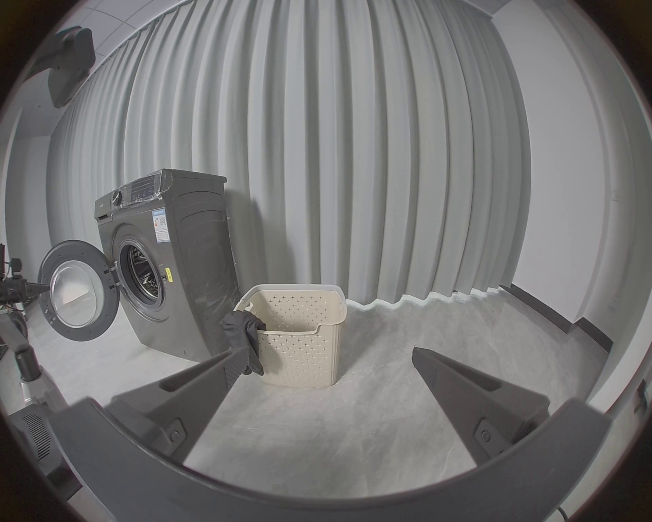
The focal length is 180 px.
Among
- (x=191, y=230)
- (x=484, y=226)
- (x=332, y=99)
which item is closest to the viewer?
(x=191, y=230)

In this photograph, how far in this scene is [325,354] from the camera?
1.789 feet

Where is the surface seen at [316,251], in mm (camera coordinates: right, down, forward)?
(-62, -58, 1071)

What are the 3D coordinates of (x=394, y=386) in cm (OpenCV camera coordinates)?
(28.0, 51.9, 60.4)

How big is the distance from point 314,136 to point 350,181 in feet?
1.06

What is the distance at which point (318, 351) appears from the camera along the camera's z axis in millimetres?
541

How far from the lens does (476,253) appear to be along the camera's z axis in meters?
1.06

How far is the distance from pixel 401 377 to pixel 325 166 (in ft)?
3.63

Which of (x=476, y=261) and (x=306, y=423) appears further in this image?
(x=476, y=261)

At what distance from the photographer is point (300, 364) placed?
1.847 feet

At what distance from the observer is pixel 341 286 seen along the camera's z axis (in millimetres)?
1121

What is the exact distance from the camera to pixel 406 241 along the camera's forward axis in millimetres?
1029

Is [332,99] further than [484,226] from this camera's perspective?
No

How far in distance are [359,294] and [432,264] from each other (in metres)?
0.54

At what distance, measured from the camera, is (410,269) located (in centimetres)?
113.2

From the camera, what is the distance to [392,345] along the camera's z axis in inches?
32.78

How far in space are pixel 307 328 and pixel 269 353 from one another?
27.0 centimetres

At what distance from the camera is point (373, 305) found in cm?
118.9

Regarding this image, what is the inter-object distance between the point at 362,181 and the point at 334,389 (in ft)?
3.36

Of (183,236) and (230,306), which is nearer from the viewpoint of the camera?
(183,236)

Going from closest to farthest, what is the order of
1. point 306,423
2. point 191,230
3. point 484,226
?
point 306,423
point 191,230
point 484,226

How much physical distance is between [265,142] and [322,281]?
2.954ft

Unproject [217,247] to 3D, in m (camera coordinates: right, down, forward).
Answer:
(-0.509, -0.063, 0.739)
